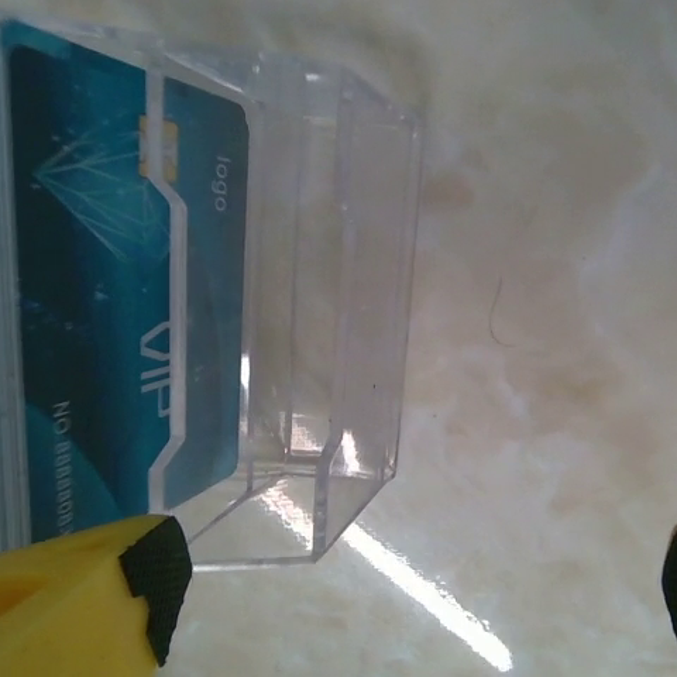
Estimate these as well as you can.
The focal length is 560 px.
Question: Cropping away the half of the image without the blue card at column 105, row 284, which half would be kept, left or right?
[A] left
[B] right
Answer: A

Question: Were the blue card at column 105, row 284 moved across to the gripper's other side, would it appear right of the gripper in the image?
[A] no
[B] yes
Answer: B

